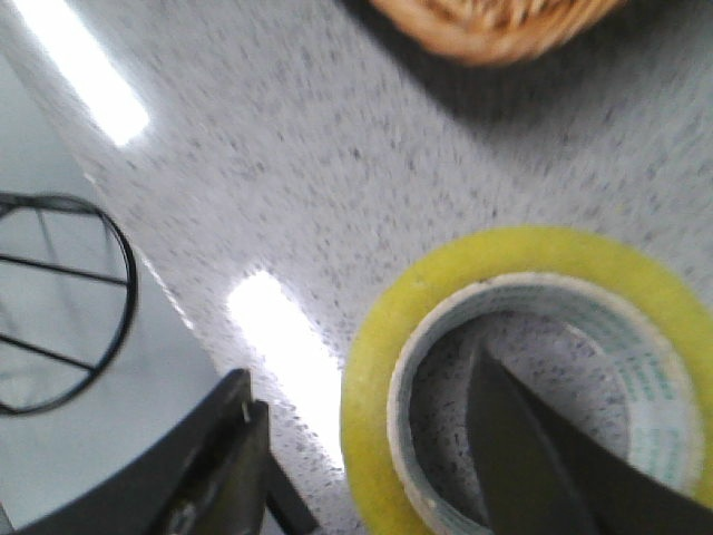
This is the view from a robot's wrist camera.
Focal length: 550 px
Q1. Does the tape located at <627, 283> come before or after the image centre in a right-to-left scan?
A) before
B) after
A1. A)

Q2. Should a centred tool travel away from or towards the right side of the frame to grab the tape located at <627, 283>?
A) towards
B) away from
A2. A)

